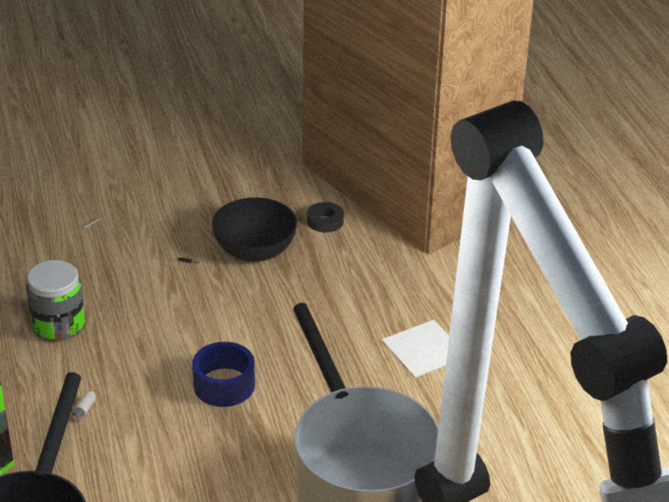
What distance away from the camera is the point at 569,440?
2.17 metres

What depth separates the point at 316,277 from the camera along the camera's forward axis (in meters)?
2.46

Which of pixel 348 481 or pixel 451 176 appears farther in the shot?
pixel 451 176

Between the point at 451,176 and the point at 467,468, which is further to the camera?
the point at 451,176

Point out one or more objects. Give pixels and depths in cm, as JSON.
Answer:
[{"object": "jar", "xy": [55, 300], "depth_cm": 226.2}]

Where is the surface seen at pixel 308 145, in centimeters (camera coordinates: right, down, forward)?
(-4.8, -19.0, 267.4)

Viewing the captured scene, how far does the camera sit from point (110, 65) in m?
2.98

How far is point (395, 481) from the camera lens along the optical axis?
2090 millimetres

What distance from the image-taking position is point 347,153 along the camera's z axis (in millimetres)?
2581

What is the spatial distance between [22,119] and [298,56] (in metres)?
0.58

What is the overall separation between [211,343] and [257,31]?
98.8cm

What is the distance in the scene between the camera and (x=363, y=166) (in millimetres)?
2557

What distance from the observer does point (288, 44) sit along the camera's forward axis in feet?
10.03

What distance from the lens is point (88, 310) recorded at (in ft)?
7.80

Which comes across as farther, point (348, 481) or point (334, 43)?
point (334, 43)

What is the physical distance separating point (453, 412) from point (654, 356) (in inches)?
14.01

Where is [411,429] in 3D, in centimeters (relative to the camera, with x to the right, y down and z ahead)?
(10.9, 25.3, 209.3)

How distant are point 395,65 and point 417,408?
23.78 inches
